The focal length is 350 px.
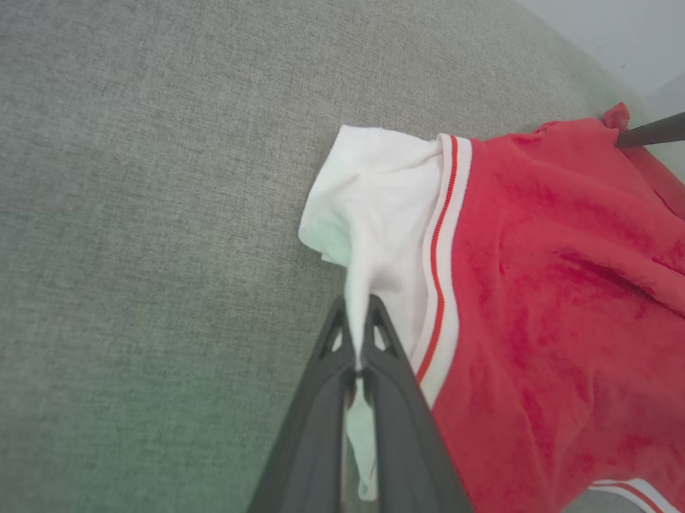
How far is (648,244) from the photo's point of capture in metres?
0.200

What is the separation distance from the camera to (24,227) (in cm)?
10.9

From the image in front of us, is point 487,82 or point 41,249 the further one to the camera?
point 487,82

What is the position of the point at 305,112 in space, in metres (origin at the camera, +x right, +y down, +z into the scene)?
(-0.016, -0.063, 0.151)

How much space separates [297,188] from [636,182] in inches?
9.20

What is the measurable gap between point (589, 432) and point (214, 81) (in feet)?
0.779

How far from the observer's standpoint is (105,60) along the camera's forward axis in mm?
128

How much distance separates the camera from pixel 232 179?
5.26 inches

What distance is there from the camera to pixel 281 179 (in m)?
0.140

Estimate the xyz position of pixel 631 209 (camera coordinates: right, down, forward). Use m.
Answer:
(0.170, -0.028, 0.192)

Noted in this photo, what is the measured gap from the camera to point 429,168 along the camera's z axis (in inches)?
6.09

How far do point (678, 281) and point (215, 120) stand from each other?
273 mm

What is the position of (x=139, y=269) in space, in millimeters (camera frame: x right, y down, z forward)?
(-66, 4, 118)

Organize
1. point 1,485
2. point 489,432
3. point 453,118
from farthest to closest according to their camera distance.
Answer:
point 453,118 > point 489,432 > point 1,485

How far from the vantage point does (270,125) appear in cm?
14.4

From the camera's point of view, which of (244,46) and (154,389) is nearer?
(154,389)

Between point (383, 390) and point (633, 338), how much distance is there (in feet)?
0.659

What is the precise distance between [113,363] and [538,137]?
227 mm

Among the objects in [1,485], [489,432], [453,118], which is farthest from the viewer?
[453,118]

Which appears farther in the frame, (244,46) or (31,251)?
(244,46)

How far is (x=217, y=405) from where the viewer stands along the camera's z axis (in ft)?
0.388

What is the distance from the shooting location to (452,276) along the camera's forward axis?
147 mm

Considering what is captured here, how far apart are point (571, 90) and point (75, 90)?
0.292 m
